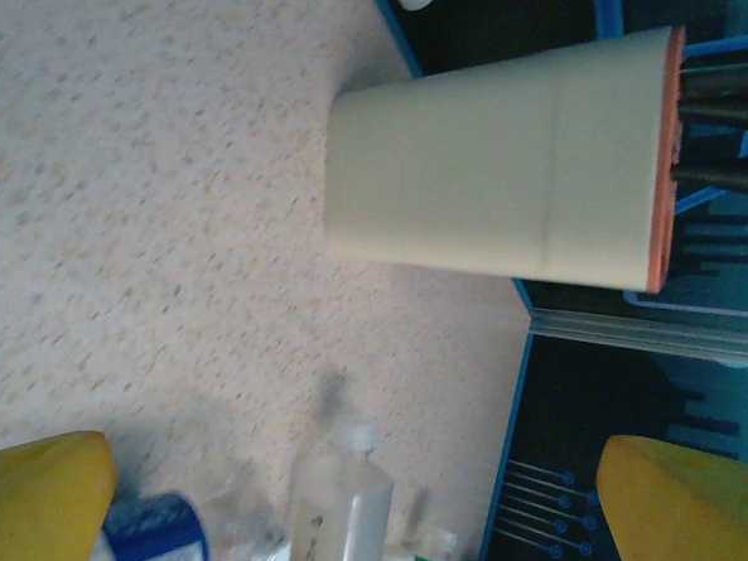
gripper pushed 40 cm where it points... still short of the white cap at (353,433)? no
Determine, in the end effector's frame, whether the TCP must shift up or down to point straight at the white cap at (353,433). down
